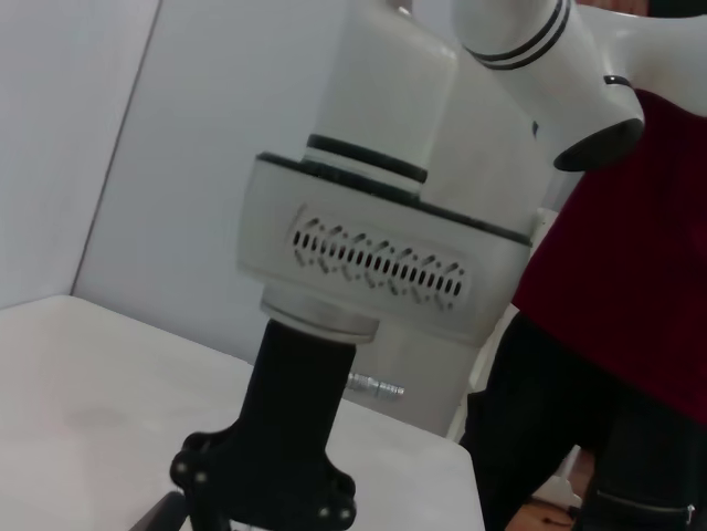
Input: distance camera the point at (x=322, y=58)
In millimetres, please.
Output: 887 mm
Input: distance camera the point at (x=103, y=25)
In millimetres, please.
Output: 773 mm
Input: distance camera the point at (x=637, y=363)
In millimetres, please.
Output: 1014 mm
